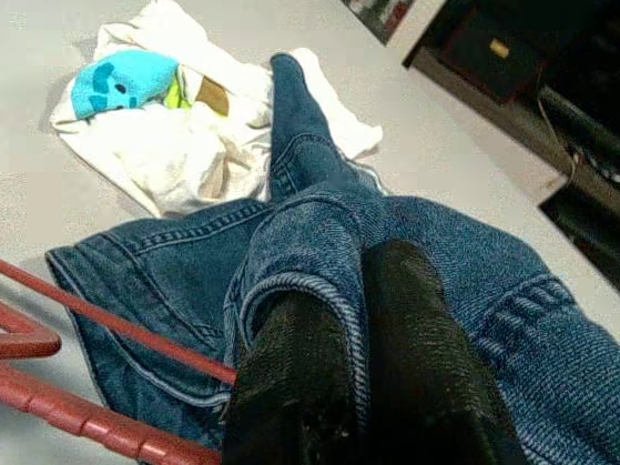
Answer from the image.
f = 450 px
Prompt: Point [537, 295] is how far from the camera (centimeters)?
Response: 10.3

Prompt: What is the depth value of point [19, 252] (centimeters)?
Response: 24.2

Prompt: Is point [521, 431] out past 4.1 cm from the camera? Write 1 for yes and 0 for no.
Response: 1

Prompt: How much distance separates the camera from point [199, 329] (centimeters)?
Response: 22.4

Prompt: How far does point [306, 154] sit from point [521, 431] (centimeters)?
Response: 24.6

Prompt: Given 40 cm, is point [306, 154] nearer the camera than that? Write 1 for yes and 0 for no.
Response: 1

